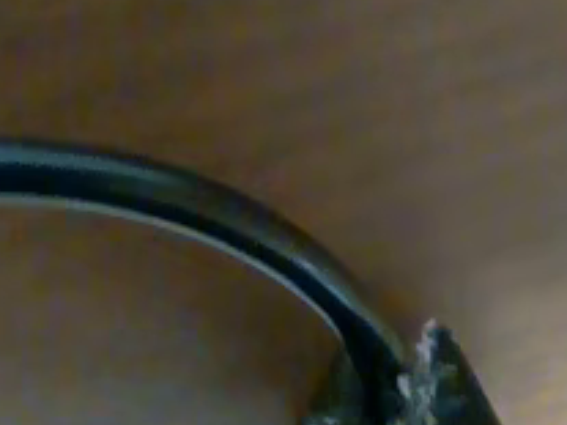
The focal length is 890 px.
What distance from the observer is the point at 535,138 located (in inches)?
3.78

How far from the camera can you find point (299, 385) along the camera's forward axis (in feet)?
0.325

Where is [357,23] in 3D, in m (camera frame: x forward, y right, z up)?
(0.087, 0.007, 0.019)

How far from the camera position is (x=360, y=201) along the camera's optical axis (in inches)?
3.68

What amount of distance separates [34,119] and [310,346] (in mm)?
37

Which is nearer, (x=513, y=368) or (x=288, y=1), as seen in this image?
(x=288, y=1)

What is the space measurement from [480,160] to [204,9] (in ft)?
0.112

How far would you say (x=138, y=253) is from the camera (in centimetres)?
9.0

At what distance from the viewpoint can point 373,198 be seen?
94 mm

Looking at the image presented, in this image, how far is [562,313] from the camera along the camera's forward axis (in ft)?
0.342

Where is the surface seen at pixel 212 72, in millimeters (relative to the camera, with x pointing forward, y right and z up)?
(86, -7, 14)

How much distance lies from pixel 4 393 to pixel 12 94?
30mm

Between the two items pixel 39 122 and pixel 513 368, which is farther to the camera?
pixel 513 368

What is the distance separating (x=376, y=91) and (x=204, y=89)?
18 mm

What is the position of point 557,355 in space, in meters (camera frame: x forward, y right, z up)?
(0.106, 0.033, -0.017)

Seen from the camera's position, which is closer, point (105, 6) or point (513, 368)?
point (105, 6)

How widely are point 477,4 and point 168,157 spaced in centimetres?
3.5

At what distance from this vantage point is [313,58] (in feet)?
0.287

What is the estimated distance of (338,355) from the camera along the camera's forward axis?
0.306ft

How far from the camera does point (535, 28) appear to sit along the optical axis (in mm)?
92
